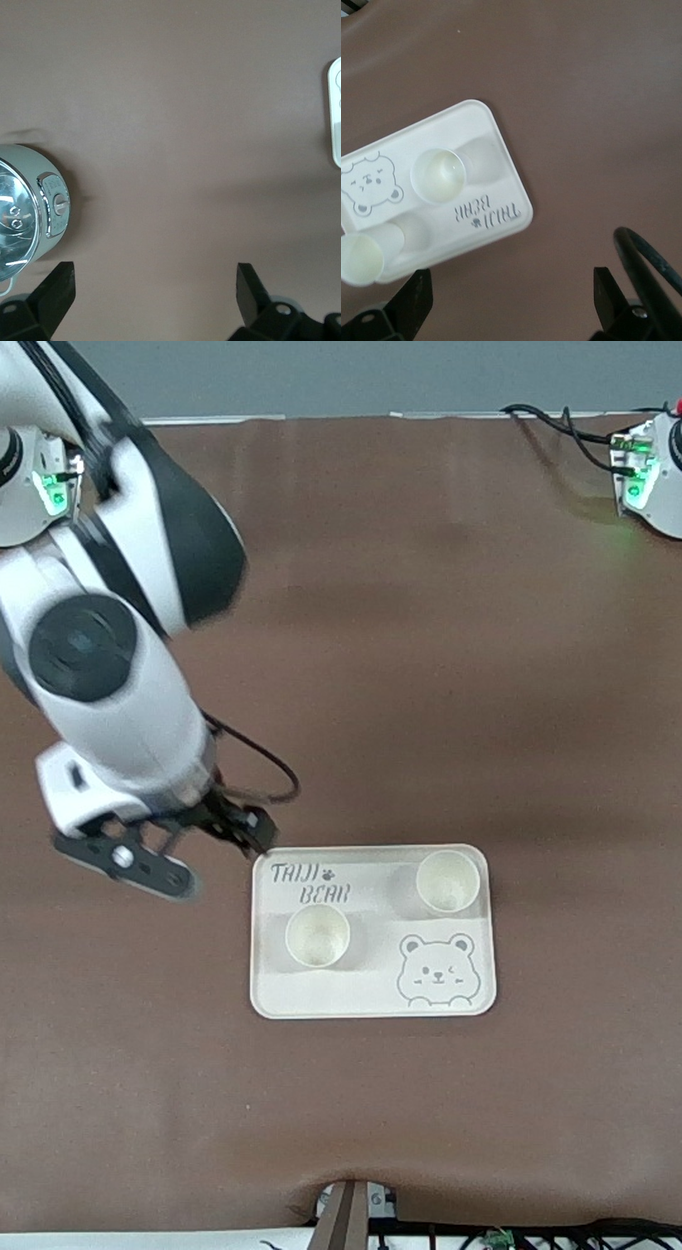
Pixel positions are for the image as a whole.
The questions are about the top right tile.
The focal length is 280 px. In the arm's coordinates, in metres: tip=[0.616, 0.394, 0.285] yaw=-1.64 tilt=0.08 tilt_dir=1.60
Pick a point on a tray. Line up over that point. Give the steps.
Tray: pixel (494, 135)
Where the gripper would land: (534, 187)
Offset right in the image: about -0.062 m
Offset up in the image: about 0.084 m
Image right, in the arm's axes = (cos(yaw), sin(yaw)) = (cos(-1.64), sin(-1.64)) = (-0.069, -0.998)
Image up, in the arm's axes = (-sin(yaw), cos(yaw)) = (0.998, -0.069)
Move = offset right * image right + offset up * image up = -0.062 * (-0.069, -0.998) + 0.084 * (0.998, -0.069) = (0.088, 0.056) m
New position = tip + move = (0.616, 0.394) + (0.088, 0.056) = (0.704, 0.450) m
Distance to move = sqrt(0.088^2 + 0.056^2) = 0.104 m
Already lined up (within 0.02 m)? 0.104 >= 0.02, so no
